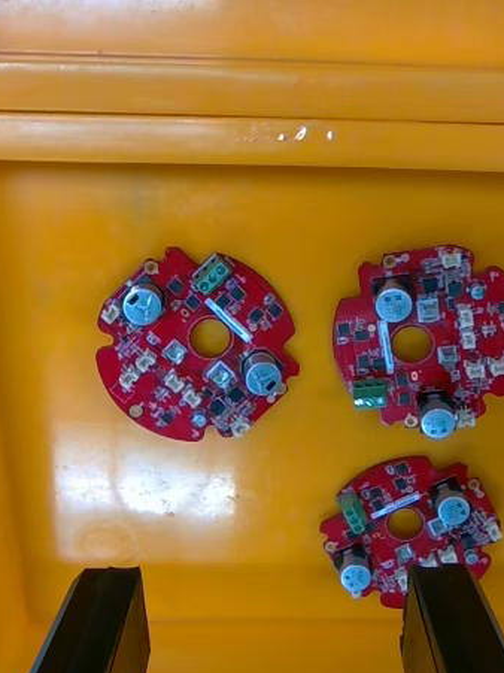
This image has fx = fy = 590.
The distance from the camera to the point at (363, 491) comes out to 0.313 m.
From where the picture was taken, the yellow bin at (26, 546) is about 0.339 m away.
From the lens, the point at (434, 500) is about 0.303 m away.
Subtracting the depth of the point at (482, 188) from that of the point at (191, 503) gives 0.071 m.
